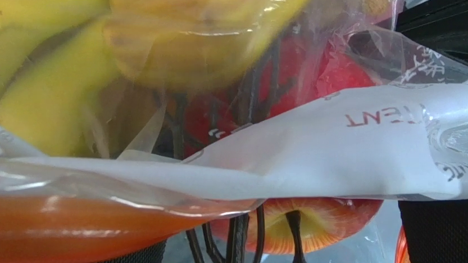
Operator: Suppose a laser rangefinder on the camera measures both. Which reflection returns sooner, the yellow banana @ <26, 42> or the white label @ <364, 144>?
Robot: the white label
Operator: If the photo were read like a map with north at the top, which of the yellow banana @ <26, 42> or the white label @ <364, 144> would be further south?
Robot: the white label
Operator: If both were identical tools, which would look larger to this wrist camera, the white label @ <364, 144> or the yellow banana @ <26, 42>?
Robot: the white label
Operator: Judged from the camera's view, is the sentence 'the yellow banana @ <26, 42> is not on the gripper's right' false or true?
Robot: true
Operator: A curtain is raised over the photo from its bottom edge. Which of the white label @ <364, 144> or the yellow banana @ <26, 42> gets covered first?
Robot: the white label
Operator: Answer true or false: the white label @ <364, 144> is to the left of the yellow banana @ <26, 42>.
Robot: false
